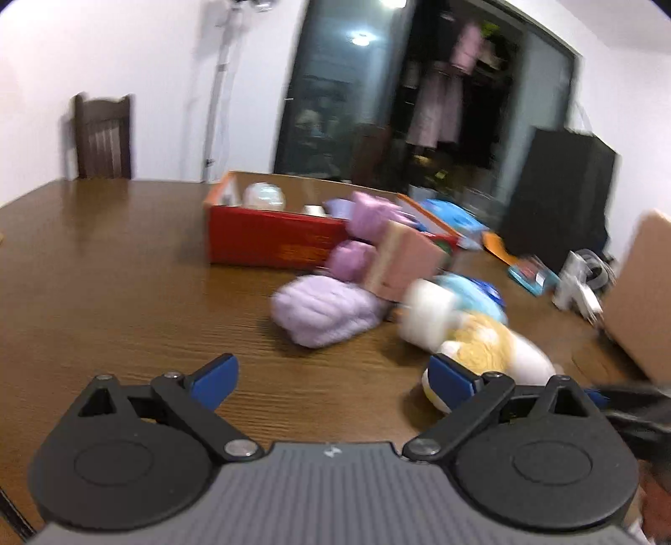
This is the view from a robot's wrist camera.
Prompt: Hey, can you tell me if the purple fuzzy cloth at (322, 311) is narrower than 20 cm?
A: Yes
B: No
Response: A

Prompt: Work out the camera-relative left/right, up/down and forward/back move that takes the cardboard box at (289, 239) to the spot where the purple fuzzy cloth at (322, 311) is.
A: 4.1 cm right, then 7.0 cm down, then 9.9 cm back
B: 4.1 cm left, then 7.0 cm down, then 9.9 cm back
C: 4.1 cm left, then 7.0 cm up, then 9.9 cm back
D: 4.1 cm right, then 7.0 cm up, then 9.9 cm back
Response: A

